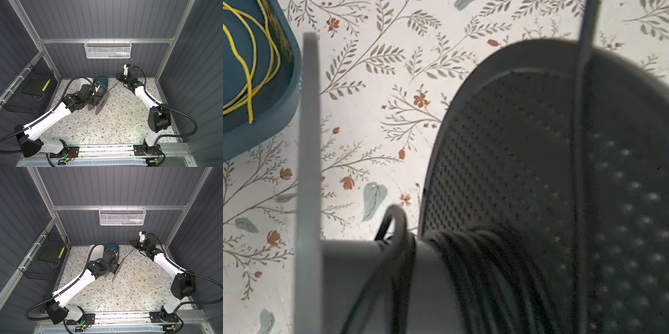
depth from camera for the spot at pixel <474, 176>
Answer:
16.0 centimeters
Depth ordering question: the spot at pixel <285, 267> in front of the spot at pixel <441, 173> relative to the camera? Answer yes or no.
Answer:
No
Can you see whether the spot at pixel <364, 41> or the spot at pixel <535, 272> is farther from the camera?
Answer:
The spot at pixel <364, 41>
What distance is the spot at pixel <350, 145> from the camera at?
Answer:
37.3 centimeters
